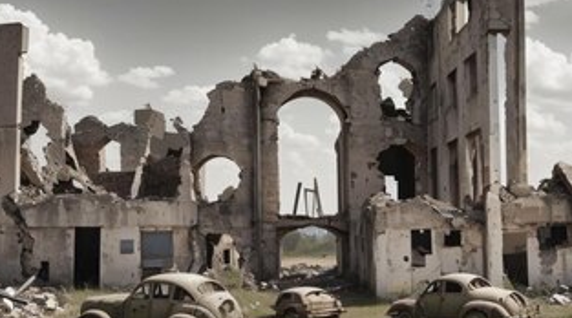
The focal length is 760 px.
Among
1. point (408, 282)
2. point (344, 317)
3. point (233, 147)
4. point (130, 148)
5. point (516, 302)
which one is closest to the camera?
point (516, 302)

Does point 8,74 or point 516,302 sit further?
point 8,74

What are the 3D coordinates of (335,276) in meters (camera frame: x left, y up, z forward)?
(-2.11, -5.01, 32.26)

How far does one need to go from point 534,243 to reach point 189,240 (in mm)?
11975

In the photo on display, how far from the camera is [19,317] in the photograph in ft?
64.2

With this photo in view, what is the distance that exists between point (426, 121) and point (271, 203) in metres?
7.74

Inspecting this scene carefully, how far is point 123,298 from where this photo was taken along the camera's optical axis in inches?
607

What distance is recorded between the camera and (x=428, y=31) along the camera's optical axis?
108ft

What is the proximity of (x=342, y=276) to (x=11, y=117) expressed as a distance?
14.2 m

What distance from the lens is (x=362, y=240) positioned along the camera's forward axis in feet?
90.8

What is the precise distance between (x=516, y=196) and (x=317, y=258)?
30.6m

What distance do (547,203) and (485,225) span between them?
7.97 ft

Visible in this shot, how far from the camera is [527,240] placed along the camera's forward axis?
2443 cm

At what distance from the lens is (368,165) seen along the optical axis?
103 ft

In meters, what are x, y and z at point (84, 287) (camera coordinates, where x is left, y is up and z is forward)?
(6.68, -4.30, 25.75)

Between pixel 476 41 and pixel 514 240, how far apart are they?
7.04 metres

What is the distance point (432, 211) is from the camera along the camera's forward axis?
24.2m

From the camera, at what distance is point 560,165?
25.6 meters

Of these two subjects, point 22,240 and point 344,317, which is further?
point 22,240

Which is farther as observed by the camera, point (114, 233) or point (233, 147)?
point (233, 147)

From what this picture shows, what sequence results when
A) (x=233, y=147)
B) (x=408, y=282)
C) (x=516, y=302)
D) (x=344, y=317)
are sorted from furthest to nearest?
(x=233, y=147)
(x=408, y=282)
(x=344, y=317)
(x=516, y=302)

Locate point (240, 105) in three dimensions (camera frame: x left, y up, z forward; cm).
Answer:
(186, 222, 3143)

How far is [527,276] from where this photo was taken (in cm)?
2469
